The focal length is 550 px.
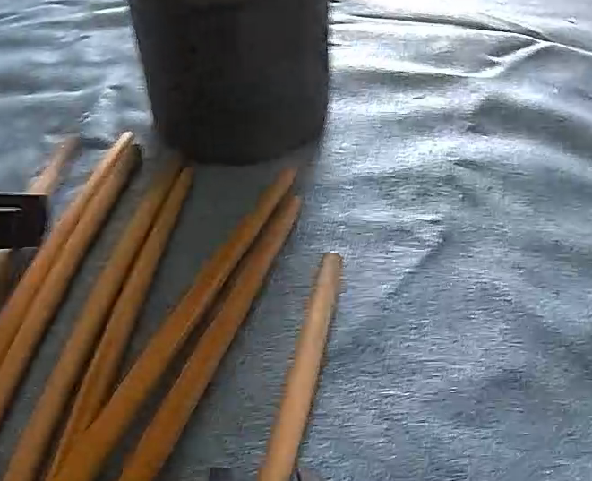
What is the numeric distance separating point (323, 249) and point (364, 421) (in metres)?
0.06

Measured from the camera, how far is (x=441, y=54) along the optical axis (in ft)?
0.90

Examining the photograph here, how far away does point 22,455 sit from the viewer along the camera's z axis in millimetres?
124

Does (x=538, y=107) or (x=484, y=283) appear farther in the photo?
(x=538, y=107)

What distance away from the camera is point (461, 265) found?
0.17 metres

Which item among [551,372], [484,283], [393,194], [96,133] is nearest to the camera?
[551,372]

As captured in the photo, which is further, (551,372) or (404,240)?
(404,240)

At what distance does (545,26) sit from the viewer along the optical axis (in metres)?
0.31

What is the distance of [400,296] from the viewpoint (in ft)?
0.54

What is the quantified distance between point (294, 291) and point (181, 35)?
0.09 m

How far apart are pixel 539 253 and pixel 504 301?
2.8 centimetres

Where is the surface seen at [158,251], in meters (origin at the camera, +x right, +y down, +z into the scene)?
(-0.045, 0.003, 0.178)

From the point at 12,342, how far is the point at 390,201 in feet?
0.45

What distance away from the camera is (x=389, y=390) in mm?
143

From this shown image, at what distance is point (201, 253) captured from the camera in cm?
18.1

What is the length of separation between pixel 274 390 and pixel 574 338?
3.68 inches

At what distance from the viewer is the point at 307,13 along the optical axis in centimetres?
18.0

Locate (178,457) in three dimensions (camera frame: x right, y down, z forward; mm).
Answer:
(-30, 55, 131)

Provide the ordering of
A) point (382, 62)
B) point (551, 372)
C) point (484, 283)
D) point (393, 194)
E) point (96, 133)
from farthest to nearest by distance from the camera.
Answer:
point (382, 62)
point (96, 133)
point (393, 194)
point (484, 283)
point (551, 372)

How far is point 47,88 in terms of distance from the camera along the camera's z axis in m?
0.28

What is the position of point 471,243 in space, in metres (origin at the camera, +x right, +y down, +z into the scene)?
(0.059, -0.001, 0.180)

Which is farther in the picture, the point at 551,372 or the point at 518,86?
the point at 518,86

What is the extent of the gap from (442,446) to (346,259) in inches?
2.70
